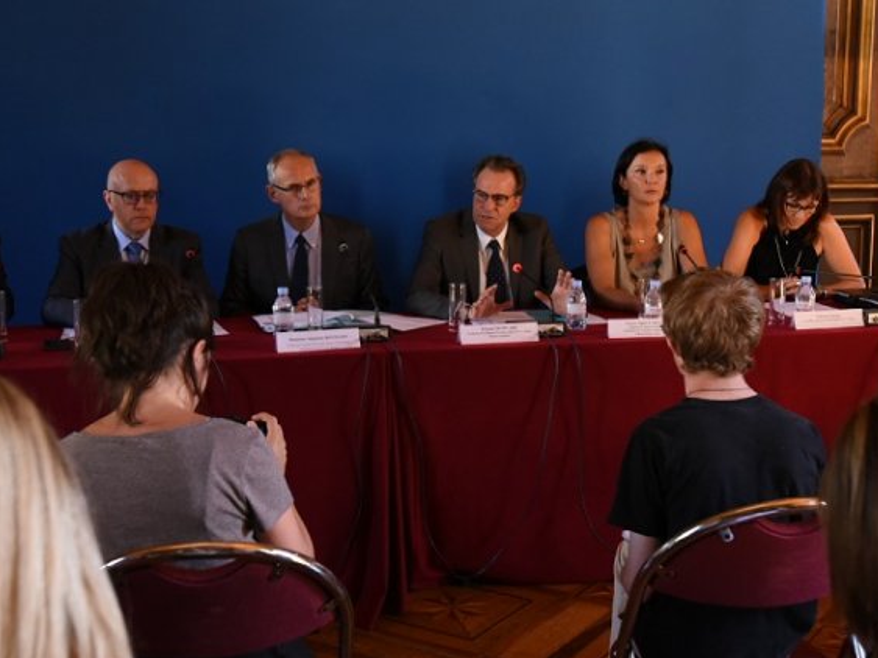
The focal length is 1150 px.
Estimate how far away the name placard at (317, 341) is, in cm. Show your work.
Edges: (275, 343), (361, 338)
Real size ≈ 20.8 cm
Size in the image = sqrt((361 - 275)^2 + (343 - 338)^2) = 86 px
Distance = focal length * real size / size in the image = 1150 * 20.8 / 86 = 278.1 cm
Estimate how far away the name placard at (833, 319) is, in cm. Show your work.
Edges: (792, 319), (863, 316)
Real size ≈ 19.2 cm
Size in the image = sqrt((863 - 792)^2 + (319 - 316)^2) = 71 px
Distance = focal length * real size / size in the image = 1150 * 19.2 / 71 = 311.0 cm
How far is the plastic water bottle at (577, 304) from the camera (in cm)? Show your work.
Edges: (576, 278), (576, 331)
Real size ≈ 14.0 cm
Size in the image = 331 - 278 = 53 px
Distance = focal length * real size / size in the image = 1150 * 14.0 / 53 = 303.8 cm
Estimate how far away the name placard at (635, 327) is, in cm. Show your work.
Edges: (606, 329), (662, 328)
Real size ≈ 14.7 cm
Size in the image = sqrt((662 - 606)^2 + (329 - 328)^2) = 56 px
Distance = focal length * real size / size in the image = 1150 * 14.7 / 56 = 301.9 cm
